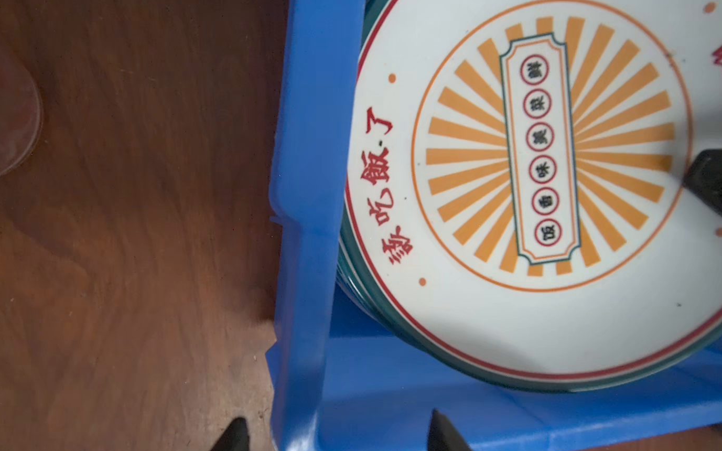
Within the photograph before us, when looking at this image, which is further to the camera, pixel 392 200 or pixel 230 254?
pixel 230 254

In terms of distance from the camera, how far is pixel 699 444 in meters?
0.39

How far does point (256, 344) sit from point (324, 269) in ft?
0.37

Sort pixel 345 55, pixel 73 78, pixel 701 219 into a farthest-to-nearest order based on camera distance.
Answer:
pixel 701 219 > pixel 73 78 > pixel 345 55

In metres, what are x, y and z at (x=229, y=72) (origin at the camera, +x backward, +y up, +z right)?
(-0.179, 0.073, -0.068)

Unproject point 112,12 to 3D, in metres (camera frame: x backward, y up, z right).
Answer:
(-0.157, 0.091, -0.114)

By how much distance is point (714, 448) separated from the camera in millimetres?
397

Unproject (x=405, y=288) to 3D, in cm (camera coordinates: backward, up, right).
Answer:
(-16.1, -2.7, 1.9)

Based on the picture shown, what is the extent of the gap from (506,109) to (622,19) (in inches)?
2.31

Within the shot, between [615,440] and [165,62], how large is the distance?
26.5 centimetres

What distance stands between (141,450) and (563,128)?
252 millimetres

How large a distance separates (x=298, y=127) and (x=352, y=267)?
7.4cm

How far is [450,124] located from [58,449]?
231 millimetres

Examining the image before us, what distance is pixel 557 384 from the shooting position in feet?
0.55

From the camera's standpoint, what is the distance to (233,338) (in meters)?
0.19

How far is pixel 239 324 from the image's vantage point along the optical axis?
0.19 metres

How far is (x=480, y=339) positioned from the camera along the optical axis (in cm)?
16.7

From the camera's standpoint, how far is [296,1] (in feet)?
0.31

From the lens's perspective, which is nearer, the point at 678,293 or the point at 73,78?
the point at 73,78

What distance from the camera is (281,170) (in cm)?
9.5

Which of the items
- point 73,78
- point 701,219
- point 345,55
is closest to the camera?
point 345,55

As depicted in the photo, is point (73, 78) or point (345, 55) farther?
point (73, 78)

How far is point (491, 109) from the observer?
165mm
